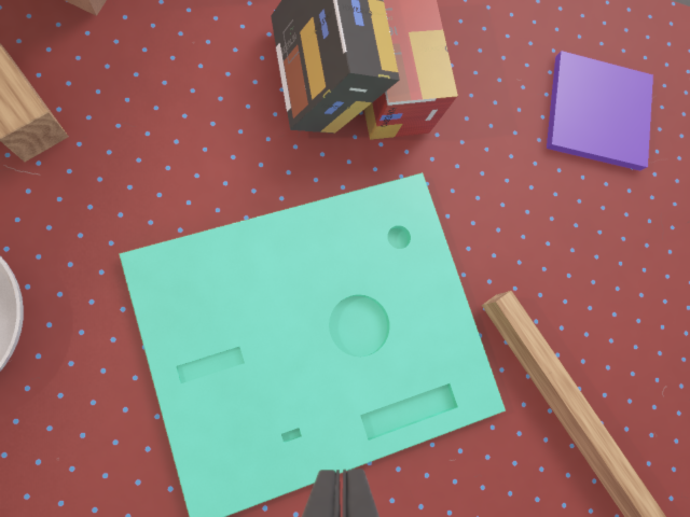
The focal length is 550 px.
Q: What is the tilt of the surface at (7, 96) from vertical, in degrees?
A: 90°.
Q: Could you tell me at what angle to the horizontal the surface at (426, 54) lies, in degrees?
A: 0°.
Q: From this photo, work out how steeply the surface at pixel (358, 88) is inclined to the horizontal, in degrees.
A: 90°.
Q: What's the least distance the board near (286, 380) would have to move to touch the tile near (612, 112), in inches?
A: 4 inches.
